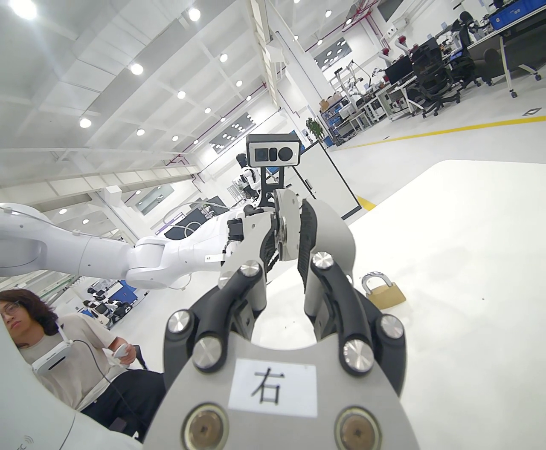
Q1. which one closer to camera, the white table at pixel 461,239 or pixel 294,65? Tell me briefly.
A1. The white table at pixel 461,239.

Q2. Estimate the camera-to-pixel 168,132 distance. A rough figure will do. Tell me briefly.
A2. Depth: 5.4 m.

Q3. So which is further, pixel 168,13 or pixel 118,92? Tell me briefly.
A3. Pixel 118,92 is the more distant one.

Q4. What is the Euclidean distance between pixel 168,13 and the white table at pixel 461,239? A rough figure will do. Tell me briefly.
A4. Roughly 4.4 m.

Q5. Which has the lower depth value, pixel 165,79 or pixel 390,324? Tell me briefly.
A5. Pixel 390,324 is nearer.

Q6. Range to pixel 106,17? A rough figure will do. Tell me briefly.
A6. Somewhere near 2.3 m.

